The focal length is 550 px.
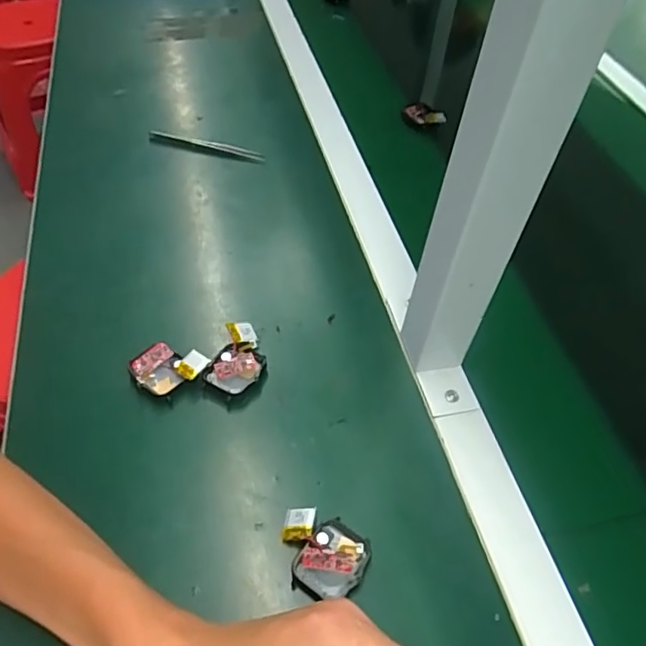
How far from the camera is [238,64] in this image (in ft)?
2.416

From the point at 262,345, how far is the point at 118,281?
14.0 centimetres

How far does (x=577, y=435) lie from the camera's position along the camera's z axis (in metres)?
0.815

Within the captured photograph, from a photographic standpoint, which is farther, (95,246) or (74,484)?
(95,246)

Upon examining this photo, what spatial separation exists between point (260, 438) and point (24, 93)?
54.62 inches

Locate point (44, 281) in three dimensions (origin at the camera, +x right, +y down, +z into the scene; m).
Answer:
(-0.233, -0.034, 0.458)

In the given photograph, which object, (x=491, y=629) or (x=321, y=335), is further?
(x=321, y=335)

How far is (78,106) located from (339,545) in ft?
1.916

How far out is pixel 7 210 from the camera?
152.6cm

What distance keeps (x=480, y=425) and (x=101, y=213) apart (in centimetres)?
39.8

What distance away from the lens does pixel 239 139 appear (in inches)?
24.30

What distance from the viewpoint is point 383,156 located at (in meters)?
0.695

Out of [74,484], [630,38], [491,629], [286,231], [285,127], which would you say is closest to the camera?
[491,629]

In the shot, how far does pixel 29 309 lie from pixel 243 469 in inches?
8.79

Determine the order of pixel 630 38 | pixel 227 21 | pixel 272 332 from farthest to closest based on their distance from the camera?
pixel 227 21, pixel 630 38, pixel 272 332

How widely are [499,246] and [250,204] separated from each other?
0.291 m

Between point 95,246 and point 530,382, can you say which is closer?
point 95,246

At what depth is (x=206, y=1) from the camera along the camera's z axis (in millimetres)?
853

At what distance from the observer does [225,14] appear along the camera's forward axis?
821 mm

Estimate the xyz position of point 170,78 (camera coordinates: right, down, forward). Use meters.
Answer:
(-0.189, -0.303, 0.676)

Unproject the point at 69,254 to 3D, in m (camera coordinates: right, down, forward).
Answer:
(-0.225, -0.061, 0.486)

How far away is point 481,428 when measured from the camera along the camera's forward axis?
40.6cm

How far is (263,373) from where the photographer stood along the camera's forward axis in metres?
0.425
